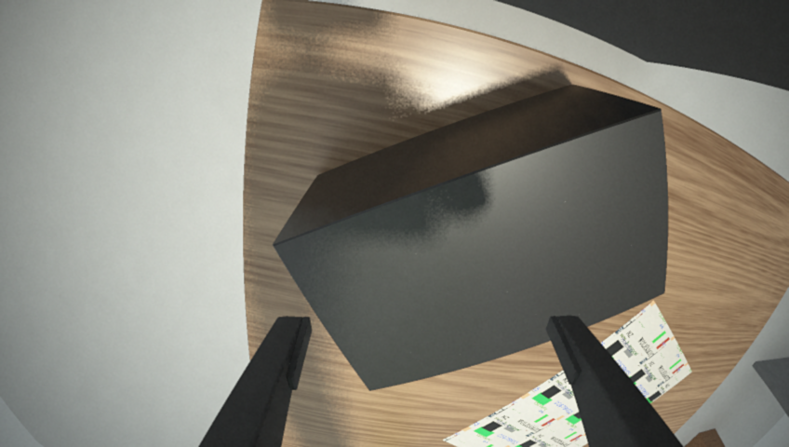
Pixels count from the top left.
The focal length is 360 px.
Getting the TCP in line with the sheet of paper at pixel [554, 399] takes 176 mm to the right and 283 mm down.
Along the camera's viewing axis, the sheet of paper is 359 mm out.
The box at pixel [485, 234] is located 75 mm from the end effector's fingertips.
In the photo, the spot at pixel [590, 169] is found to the right of the gripper.
